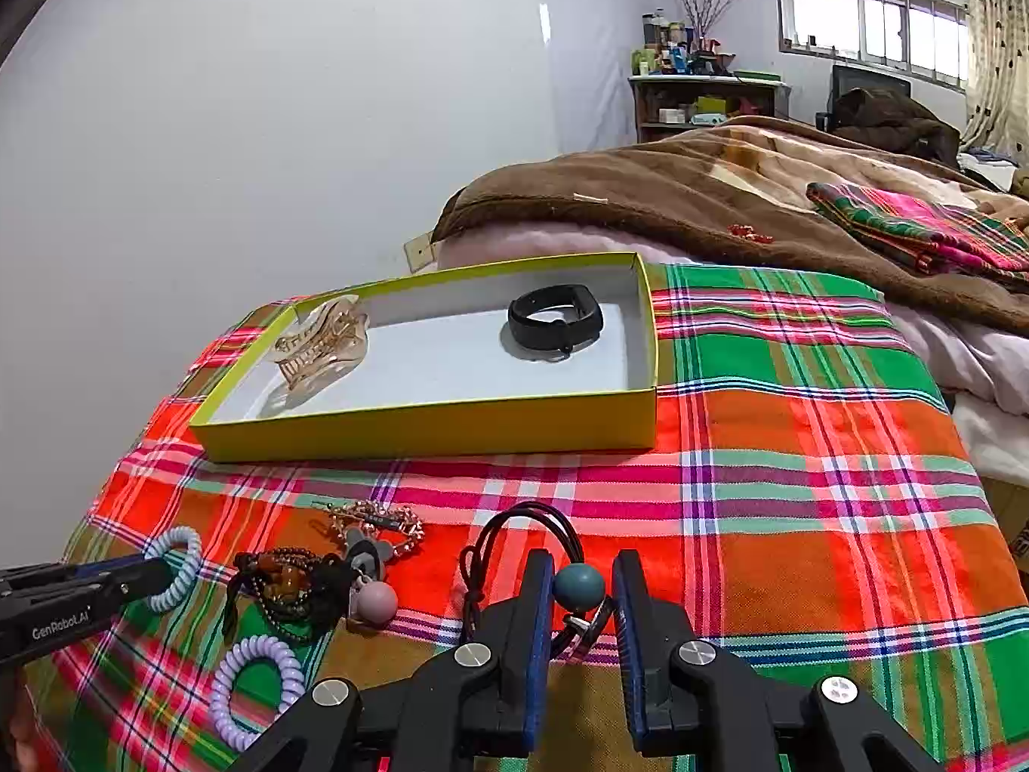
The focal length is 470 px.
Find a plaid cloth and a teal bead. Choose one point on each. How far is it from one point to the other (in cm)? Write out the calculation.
Plaid cloth: pixel (806, 501), depth ~ 17.0 cm
Teal bead: pixel (580, 590), depth ~ 11.0 cm
Difference across the image ~ 9.2 cm
Depth difference = 17.0 - 11.0 = 6.0 cm
Straight-line distance = sqrt(difference across the image**2 + depth difference**2) = sqrt(9.2**2 + 6.0**2) = 11.0 cm
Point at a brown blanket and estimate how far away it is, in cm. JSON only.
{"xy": [680, 191], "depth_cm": 49.9}
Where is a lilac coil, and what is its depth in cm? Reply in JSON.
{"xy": [257, 648], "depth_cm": 14.1}
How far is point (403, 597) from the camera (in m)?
0.161
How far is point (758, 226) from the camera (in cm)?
48.7
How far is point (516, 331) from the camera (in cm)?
26.5
